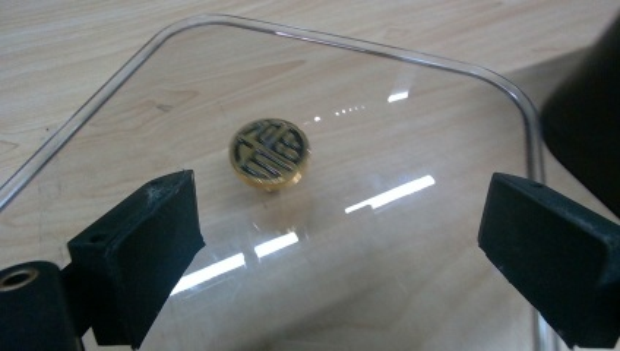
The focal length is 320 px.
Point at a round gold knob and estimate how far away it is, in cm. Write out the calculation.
Position in the image: (269, 151)
Opposite edges: (230, 155), (307, 155)
Apparent size = 307 - 230 = 77 px
Real size ≈ 3.1 cm
Depth = focal length * real size / apparent size = 320 * 3.1 / 77 = 12.9 cm
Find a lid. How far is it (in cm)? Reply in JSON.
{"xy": [410, 242], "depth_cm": 14.3}
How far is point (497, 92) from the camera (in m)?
0.20
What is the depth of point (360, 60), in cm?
21.3
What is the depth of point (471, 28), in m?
0.23
